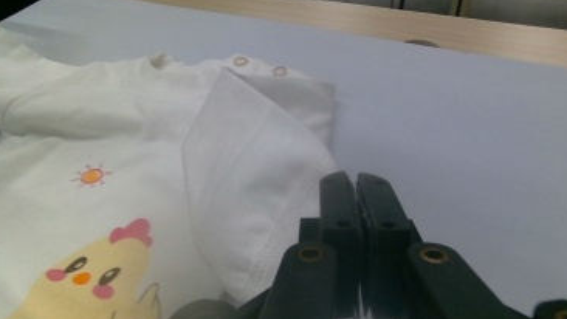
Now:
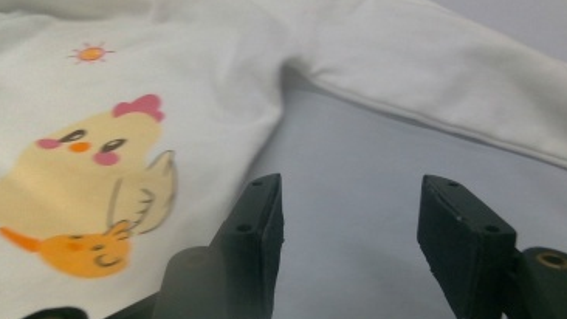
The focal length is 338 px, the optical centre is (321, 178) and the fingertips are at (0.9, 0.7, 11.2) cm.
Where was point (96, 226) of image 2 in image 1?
out of view
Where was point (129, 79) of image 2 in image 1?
[123, 203]
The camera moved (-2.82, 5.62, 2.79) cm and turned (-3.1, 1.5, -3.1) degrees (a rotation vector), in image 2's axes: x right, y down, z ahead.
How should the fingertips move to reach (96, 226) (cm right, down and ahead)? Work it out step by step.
Same point in image 1: out of view, so can't triangulate
Depth by eye ≈ 14.5 cm
Right of the camera ≈ -9.8 cm
Down from the camera ≈ 2.1 cm
From the fingertips = (right, down, depth) - fingertips = (-9.8, 2.1, 14.5) - (0.9, 0.7, 11.2) = (-10.7, 1.4, 3.3) cm
Between the fingers? no
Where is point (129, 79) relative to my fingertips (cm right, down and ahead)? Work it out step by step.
Same point in image 1: (123, 203)
Lens distortion: small
Without the rotation = (123, 203) rotated by (3.1, -1.5, 3.1) degrees = (111, 174)
Disparity in y = 174 - 79 = 95 px
Pixels from centre = 174 - 178 = -4 px
Depth = (focal length * move down - pixels from centre * move ahead) / disparity = (338 * 5.62 - (-4) * 2.79) / 95 = (1899.56 - (-11.16)) / 95 = 1910.72 / 95 = 20.1 cm
Right of the camera ≈ -11.6 cm
Down from the camera ≈ -6.0 cm
From the fingertips = (right, down, depth) - fingertips = (-11.6, -6.0, 20.1) - (0.9, 0.7, 11.2) = (-12.5, -6.7, 8.9) cm
Between the fingers? no
